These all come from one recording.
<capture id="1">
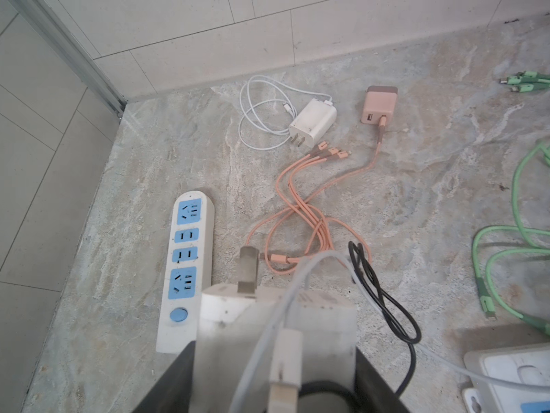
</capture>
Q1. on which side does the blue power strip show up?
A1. left

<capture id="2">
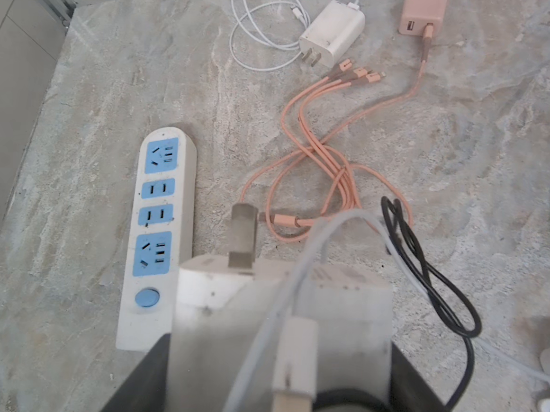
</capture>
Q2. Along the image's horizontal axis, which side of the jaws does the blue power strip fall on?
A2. left

